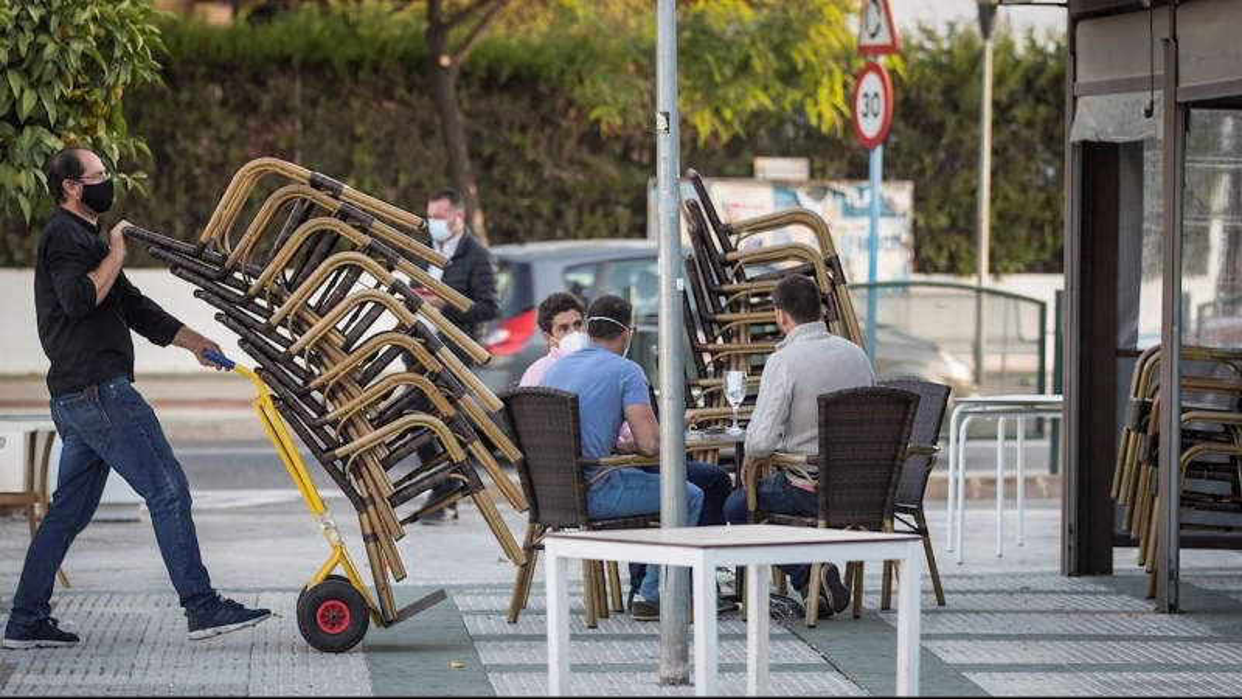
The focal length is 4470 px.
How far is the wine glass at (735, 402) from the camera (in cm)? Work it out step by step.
Opposite edges: (735, 370), (735, 436)
Physical span ≈ 27.7 cm
Apparent span = 436 - 370 = 66 px
Depth = focal length * physical span / apparent span = 4470 * 27.7 / 66 = 1876.0 cm
